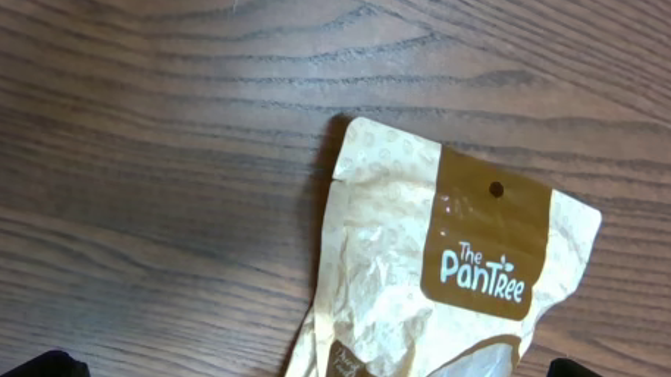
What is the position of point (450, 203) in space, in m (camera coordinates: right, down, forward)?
(0.049, 0.006, 0.207)

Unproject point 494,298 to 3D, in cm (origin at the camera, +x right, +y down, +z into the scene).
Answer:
(7.0, 4.9, 21.2)

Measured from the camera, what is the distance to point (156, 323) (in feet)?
0.700

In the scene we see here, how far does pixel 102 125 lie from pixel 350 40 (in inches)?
4.30

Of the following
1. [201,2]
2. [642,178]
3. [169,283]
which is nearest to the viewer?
[201,2]

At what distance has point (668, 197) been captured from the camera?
267mm

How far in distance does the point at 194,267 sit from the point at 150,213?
3.1 centimetres

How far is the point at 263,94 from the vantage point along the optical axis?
0.203 m

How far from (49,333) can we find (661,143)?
315 mm

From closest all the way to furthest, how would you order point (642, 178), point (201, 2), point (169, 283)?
point (201, 2), point (169, 283), point (642, 178)

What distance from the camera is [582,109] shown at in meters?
0.242

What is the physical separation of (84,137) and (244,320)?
4.25 inches

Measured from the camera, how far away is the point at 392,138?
0.205 metres

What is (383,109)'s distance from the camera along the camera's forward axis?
0.217 m

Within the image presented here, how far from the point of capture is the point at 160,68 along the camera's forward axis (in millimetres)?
191

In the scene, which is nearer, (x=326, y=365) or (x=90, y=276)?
(x=90, y=276)

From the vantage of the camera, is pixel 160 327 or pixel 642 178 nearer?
pixel 160 327

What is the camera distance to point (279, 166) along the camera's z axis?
0.695ft

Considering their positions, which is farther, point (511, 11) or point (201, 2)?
point (511, 11)

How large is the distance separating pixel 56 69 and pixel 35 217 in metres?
0.062

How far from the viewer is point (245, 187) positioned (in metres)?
0.210

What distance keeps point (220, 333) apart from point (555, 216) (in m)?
0.171

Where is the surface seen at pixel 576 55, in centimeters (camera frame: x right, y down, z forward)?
(11.4, -6.3, 23.4)
